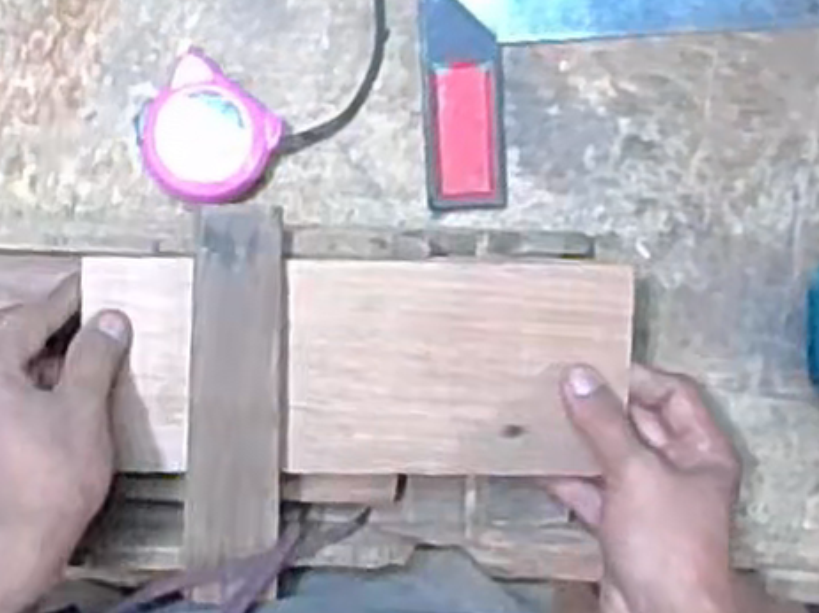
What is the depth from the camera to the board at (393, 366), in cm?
65.6
